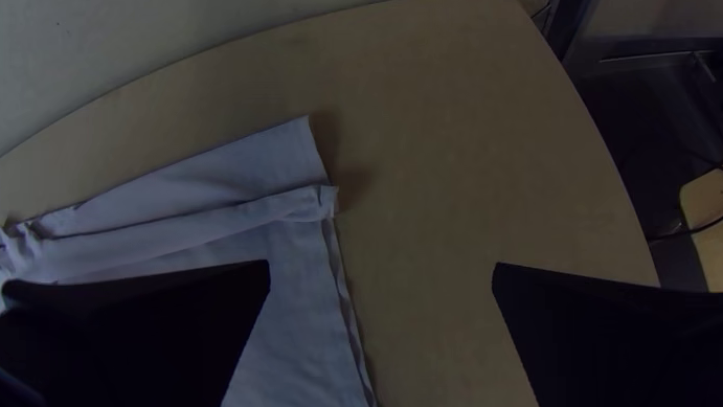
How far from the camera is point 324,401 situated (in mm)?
281

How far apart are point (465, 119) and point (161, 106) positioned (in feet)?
1.240

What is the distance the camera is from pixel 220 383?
7.7 cm

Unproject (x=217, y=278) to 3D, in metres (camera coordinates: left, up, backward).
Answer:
(0.034, -0.018, -0.080)

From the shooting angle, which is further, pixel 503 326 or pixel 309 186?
pixel 309 186

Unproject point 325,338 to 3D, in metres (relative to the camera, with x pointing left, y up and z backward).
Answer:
(0.032, -0.119, -0.299)

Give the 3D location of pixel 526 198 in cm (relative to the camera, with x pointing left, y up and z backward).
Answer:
(-15.9, 0.4, -32.2)

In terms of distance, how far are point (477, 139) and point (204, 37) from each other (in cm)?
38.6

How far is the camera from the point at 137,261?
13.24 inches

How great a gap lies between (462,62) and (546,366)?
37.6 centimetres

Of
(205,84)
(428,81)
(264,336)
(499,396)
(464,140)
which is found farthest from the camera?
(205,84)

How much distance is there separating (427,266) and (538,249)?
0.106 metres

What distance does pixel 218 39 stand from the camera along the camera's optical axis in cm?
44.1

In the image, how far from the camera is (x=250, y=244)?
1.083 feet

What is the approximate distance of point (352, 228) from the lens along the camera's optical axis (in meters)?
0.332

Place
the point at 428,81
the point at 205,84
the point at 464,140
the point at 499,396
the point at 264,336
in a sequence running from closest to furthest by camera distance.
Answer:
the point at 499,396, the point at 264,336, the point at 464,140, the point at 428,81, the point at 205,84

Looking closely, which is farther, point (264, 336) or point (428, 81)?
point (428, 81)

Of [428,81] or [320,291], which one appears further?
[428,81]

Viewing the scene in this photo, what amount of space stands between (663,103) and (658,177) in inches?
18.51

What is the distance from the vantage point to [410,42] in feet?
1.309

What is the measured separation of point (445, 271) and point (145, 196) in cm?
32.7

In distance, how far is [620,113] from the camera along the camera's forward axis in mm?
1318

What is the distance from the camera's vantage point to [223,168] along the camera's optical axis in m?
0.358
